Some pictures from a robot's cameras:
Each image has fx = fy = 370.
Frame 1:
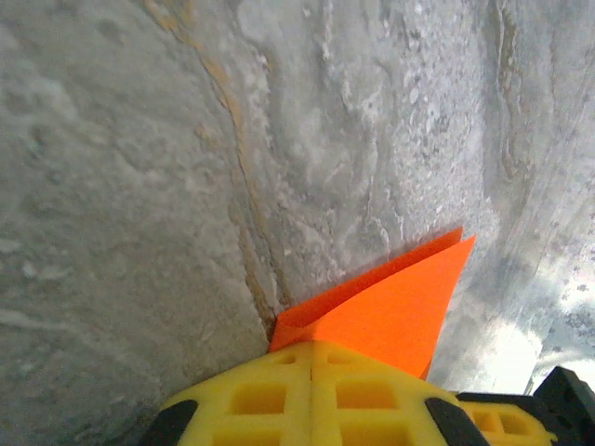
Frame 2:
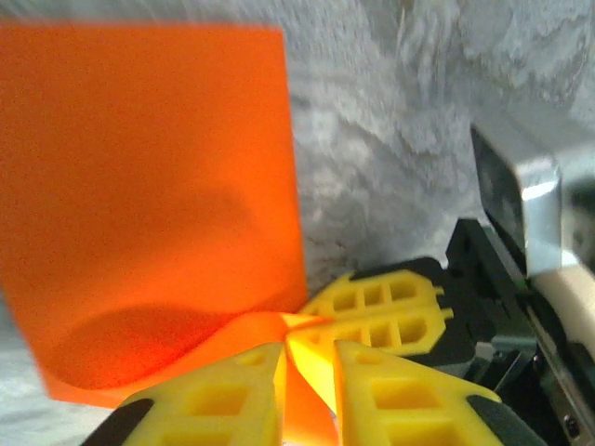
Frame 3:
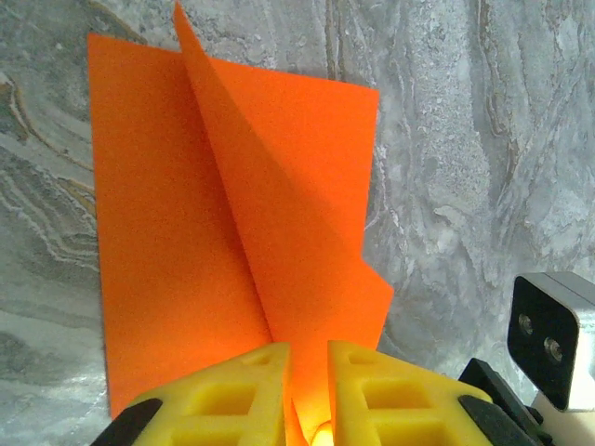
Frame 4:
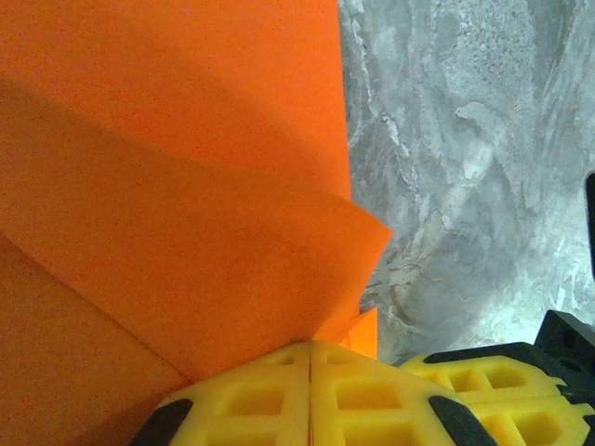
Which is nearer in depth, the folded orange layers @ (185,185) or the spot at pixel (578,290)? The folded orange layers @ (185,185), I think.
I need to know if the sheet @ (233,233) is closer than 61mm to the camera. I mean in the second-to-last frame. No.
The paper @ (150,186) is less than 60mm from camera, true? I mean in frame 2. No.
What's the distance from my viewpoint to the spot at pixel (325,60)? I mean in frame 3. It's about 128mm away.
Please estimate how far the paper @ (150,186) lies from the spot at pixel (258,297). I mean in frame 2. Around 62mm, point to point.
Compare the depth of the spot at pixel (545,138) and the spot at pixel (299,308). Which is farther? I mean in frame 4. The spot at pixel (545,138) is further away.
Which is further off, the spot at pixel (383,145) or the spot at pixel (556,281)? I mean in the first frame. Probably the spot at pixel (556,281).
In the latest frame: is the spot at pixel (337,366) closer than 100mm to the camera Yes.
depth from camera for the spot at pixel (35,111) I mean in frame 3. It's roughly 78mm from the lens.
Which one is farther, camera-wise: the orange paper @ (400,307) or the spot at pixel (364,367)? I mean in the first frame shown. The orange paper @ (400,307) sits farther back.
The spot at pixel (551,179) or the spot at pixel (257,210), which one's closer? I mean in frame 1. The closer one is the spot at pixel (257,210).
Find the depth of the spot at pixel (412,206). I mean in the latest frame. Close to 113mm.
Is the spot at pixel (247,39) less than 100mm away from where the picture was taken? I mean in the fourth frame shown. Yes.
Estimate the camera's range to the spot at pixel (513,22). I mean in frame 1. Estimated at 120mm.
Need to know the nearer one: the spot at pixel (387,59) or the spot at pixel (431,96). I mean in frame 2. The spot at pixel (387,59), by the look of it.
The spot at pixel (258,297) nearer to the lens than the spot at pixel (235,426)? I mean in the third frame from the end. No.
